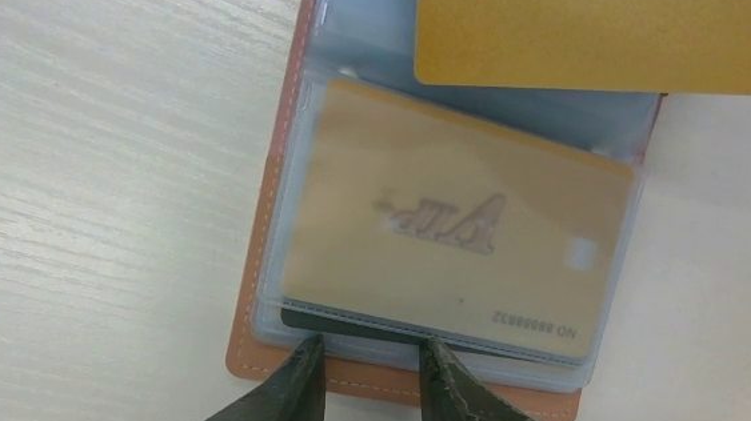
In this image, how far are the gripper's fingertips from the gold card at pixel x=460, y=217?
4 cm.
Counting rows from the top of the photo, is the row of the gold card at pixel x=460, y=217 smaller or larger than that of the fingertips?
Smaller.
